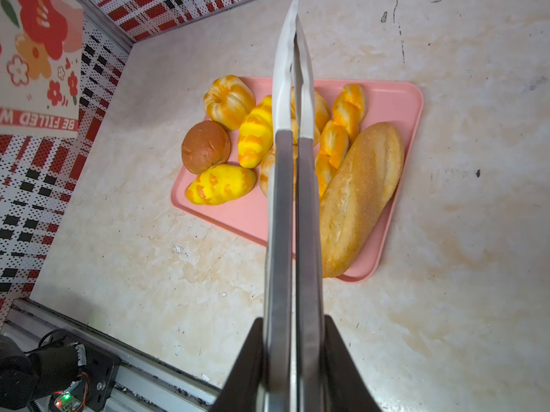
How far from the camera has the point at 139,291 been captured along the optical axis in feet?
1.404

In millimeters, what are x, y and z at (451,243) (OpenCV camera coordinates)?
(196, 39, 244)

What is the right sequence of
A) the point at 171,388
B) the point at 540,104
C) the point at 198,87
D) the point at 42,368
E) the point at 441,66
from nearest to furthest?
the point at 540,104 → the point at 441,66 → the point at 171,388 → the point at 42,368 → the point at 198,87

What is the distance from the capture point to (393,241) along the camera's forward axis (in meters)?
0.271

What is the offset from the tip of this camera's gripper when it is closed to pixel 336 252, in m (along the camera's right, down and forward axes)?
(0.063, -0.001, 0.155)

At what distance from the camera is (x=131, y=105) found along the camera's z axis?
24.95 inches

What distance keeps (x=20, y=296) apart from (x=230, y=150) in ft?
2.097

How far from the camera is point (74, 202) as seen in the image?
61.3cm

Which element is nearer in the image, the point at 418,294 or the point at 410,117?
the point at 418,294

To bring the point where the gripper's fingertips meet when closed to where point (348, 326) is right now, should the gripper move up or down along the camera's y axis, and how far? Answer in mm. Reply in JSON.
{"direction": "down", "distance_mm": 83}

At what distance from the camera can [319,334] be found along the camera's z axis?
0.069 metres

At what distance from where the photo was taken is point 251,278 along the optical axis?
13.37 inches

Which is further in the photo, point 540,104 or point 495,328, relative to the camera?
point 540,104

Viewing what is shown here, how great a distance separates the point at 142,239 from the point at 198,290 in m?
0.175

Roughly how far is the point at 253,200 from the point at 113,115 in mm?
545

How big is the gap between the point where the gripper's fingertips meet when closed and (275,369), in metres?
0.028

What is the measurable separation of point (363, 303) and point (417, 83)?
290 millimetres

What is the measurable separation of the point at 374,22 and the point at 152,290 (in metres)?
0.570

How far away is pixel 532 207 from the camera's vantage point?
0.726ft

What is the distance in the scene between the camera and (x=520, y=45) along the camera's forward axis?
0.266m

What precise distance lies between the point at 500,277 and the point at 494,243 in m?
0.033

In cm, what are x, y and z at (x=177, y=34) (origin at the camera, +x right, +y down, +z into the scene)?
(-26.6, -44.2, 64.5)

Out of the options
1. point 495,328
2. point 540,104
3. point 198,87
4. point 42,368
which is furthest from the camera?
point 198,87

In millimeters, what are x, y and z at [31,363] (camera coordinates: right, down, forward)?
(-363, 221, 374)

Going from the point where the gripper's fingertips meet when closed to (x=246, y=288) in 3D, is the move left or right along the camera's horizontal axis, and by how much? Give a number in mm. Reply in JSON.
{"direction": "left", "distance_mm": 44}

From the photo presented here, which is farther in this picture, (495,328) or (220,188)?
(220,188)

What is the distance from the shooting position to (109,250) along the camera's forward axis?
497 millimetres
